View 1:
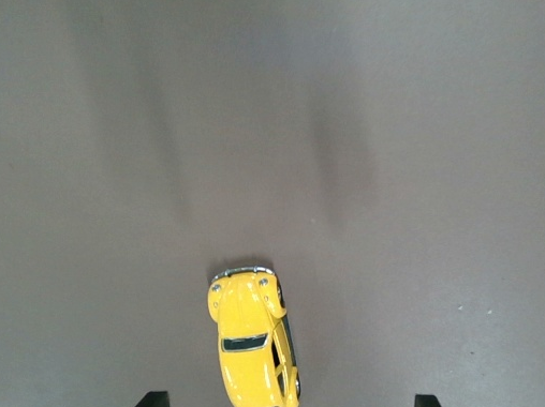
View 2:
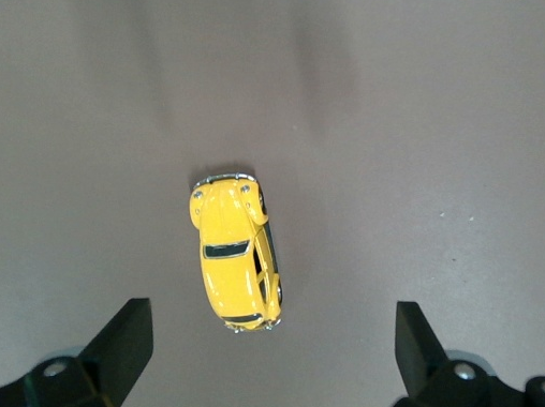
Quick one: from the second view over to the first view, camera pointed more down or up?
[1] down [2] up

[2] up

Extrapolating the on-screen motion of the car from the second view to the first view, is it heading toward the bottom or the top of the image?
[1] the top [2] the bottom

[2] the bottom

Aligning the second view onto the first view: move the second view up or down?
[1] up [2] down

[2] down

